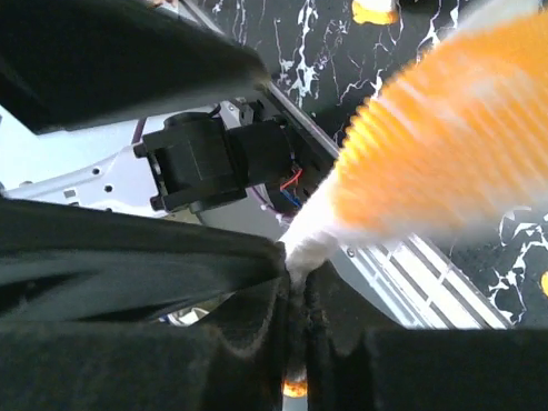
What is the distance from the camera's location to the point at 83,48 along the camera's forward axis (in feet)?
0.359

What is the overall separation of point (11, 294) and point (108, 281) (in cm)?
1.7

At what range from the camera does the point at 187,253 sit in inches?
3.26

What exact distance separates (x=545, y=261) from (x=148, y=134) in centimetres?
31.6

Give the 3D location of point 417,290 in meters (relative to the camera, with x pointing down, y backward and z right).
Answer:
(0.071, -0.359, 0.120)

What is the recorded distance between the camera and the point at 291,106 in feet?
1.467

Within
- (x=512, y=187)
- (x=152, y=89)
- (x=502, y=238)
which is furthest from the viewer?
(x=502, y=238)

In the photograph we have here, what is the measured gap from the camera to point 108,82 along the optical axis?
119 mm

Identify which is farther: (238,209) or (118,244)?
(238,209)

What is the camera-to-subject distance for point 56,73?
11.6 cm

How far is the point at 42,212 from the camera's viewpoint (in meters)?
0.075

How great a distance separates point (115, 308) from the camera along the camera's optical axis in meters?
0.093

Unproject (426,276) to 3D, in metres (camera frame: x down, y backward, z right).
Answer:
(0.057, -0.344, 0.123)

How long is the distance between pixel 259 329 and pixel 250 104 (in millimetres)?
456

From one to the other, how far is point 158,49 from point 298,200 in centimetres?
37.7

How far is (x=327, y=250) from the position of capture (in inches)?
4.41

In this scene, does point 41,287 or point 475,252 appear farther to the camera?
point 475,252

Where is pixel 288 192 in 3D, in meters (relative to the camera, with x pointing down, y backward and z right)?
(-0.015, -0.494, 0.017)

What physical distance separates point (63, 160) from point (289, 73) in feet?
1.410

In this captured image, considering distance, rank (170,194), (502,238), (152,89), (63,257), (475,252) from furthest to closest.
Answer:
(170,194) → (475,252) → (502,238) → (152,89) → (63,257)

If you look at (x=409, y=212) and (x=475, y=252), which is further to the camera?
(x=475, y=252)

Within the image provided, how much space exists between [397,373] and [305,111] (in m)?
0.412

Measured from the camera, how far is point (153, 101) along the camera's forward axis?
12.5 centimetres
